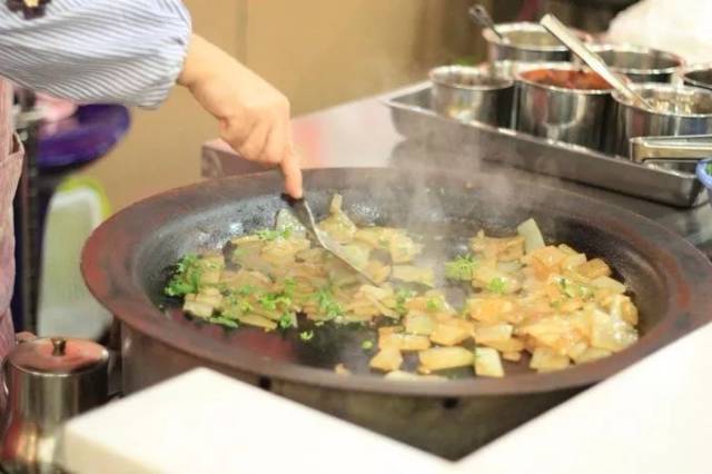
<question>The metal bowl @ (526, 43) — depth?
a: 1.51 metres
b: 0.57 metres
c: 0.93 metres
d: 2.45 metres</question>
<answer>d</answer>
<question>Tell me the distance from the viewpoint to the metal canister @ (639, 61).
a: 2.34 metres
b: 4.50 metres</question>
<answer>a</answer>
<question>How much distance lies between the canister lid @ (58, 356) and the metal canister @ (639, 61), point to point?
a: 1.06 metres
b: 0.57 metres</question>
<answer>a</answer>
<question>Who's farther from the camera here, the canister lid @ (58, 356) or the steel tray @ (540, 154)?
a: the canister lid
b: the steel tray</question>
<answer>b</answer>
